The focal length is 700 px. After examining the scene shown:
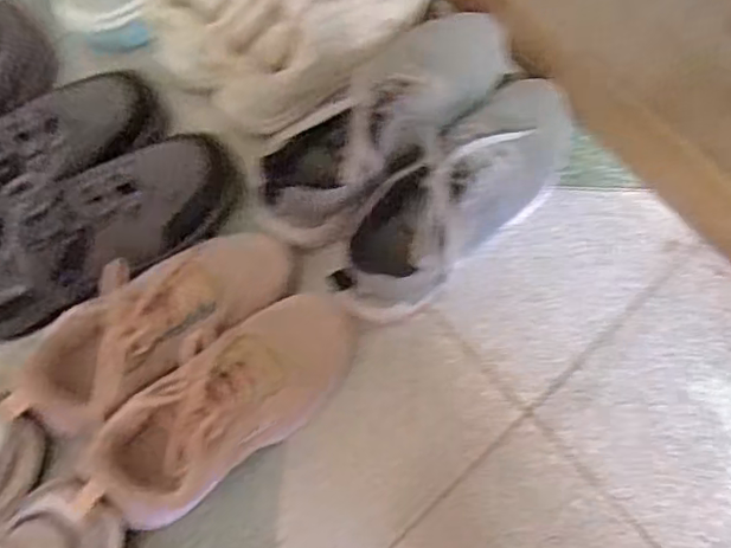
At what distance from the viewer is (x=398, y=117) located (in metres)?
0.603

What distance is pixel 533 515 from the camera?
58.4 centimetres

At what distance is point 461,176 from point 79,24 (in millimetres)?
427

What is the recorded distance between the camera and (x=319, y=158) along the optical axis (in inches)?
24.45

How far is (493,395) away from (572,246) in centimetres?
16.2

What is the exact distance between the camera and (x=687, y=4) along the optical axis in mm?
609

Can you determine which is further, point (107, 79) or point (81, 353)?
point (107, 79)

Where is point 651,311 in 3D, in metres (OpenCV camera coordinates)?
(0.267, 0.036, 0.626)

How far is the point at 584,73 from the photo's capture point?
0.615 metres

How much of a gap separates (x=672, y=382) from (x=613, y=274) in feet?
0.371

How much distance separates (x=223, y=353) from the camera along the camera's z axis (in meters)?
0.580

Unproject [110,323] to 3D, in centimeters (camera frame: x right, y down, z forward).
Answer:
(-20.4, 4.0, 59.0)

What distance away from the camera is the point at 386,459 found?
2.013ft

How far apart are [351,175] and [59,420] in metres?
0.312

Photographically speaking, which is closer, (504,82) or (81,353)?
(81,353)

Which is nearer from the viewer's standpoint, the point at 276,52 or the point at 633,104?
the point at 633,104

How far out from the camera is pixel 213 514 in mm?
616

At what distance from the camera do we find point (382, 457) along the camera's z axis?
0.615 m

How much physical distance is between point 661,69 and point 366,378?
379mm

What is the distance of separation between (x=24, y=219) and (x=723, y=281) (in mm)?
621

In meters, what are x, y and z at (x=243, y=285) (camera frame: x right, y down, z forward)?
(-0.106, 0.010, 0.629)
